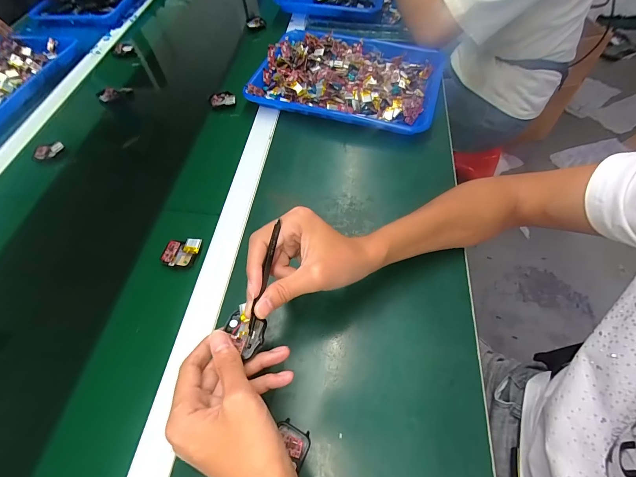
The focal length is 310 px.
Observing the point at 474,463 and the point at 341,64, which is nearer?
the point at 474,463

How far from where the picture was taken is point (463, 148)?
93.2cm

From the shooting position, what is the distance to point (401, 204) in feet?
1.51

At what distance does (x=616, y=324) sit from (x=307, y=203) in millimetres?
357

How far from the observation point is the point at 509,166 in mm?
1392

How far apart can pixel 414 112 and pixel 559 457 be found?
1.621 feet

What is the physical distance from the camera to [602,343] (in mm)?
286

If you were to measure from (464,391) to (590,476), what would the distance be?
123mm

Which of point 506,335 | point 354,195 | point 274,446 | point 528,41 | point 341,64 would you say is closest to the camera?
point 274,446

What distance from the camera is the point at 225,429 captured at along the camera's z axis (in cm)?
21.8

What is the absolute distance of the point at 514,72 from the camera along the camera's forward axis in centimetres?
74.2

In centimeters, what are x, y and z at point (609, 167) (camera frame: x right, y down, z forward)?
(26.9, -6.6, 28.7)

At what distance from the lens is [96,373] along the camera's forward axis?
1.119ft

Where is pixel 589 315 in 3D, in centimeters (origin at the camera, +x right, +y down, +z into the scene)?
(88.5, 25.2, 101.7)

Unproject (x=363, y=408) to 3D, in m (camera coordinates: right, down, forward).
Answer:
(0.046, 0.173, 0.318)

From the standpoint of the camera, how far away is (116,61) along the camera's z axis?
70.8cm

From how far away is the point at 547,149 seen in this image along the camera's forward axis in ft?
4.71

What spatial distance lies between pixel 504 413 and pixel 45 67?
104.9 cm

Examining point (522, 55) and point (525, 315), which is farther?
point (525, 315)

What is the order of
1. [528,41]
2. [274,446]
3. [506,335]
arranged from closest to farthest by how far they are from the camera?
[274,446] < [528,41] < [506,335]

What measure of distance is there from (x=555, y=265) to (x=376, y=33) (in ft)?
3.33

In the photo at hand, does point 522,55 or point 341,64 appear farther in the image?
point 522,55

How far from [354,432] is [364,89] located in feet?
1.69
